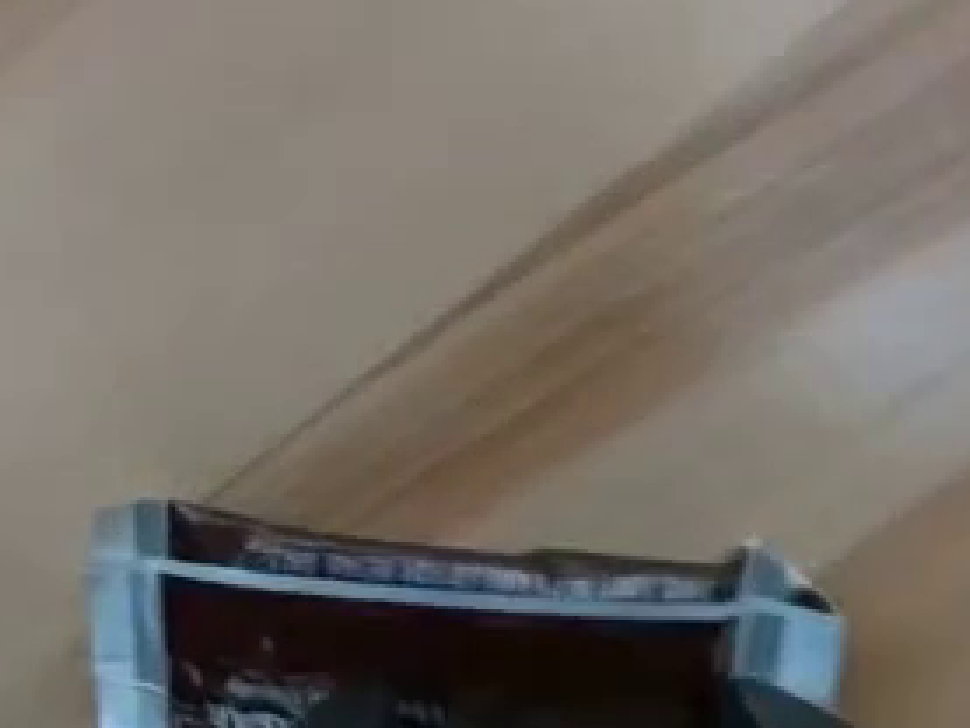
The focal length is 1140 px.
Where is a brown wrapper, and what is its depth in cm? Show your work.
Location: (555, 656)
Edges: (94, 638), (835, 686)
Size in the image = sqrt((835 - 94)^2 + (686 - 638)^2) = 743 px
Actual size ≈ 7.4 cm
Depth = focal length * actual size / size in the image = 1140 * 7.4 / 743 = 11.4 cm
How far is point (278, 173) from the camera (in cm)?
11.2
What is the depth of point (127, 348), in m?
0.117
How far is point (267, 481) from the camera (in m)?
0.118
